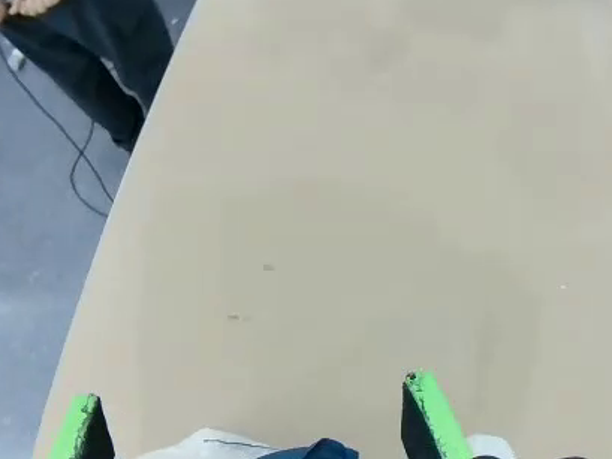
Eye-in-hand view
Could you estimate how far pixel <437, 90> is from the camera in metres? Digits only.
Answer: 0.593
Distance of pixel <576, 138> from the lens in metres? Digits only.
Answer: 0.555
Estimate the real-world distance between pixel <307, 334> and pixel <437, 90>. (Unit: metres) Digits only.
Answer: 0.310
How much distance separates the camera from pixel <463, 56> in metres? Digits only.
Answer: 0.609
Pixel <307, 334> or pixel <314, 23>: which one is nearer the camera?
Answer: pixel <307, 334>
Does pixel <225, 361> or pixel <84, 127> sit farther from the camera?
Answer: pixel <84, 127>
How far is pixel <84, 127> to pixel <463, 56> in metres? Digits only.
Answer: 1.507
